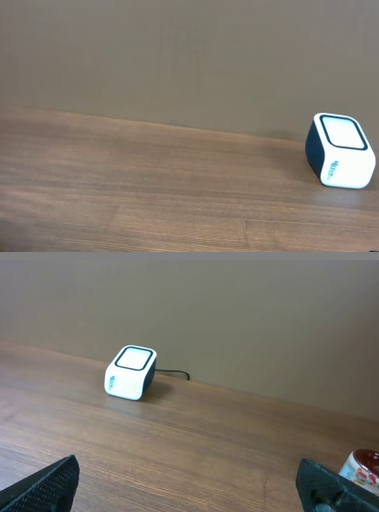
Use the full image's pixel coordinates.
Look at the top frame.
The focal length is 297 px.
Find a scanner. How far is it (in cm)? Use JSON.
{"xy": [340, 149], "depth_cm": 47.4}
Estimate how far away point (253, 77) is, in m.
0.57
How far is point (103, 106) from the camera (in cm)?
59.1
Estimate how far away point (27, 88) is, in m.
0.57
